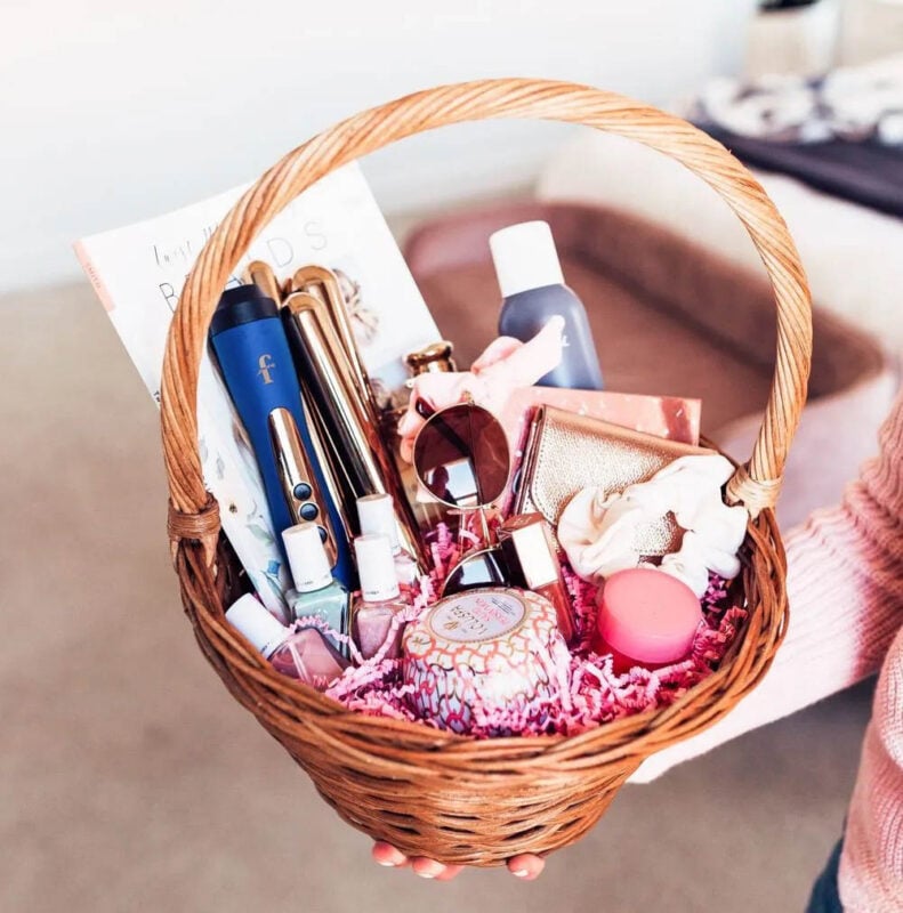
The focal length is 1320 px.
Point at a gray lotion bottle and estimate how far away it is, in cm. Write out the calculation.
Pixel: (542, 301)
Edges: (507, 227), (586, 389)
Span in pixels = sqrt((586 - 507)^2 + (389 - 227)^2) = 180 px
Actual span ≈ 10.9 cm
Depth = focal length * actual span / span in pixels = 1320 * 10.9 / 180 = 79.9 cm
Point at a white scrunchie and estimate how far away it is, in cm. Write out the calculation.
Pixel: (646, 503)
Edges: (559, 535), (744, 512)
Span in pixels = sqrt((744 - 559)^2 + (535 - 512)^2) = 186 px
Actual span ≈ 10.7 cm
Depth = focal length * actual span / span in pixels = 1320 * 10.7 / 186 = 75.9 cm
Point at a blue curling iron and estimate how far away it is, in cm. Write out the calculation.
Pixel: (276, 420)
Edges: (228, 290), (349, 589)
Span in pixels = sqrt((349 - 228)^2 + (589 - 290)^2) = 323 px
Actual span ≈ 18.5 cm
Depth = focal length * actual span / span in pixels = 1320 * 18.5 / 323 = 75.6 cm
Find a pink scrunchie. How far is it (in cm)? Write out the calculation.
Pixel: (485, 378)
Edges: (398, 425), (562, 337)
Span in pixels = sqrt((562 - 398)^2 + (425 - 337)^2) = 186 px
Actual span ≈ 11.0 cm
Depth = focal length * actual span / span in pixels = 1320 * 11.0 / 186 = 78.1 cm
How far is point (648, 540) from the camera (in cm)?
76.0
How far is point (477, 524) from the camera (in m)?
0.780
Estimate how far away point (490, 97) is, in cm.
63.7
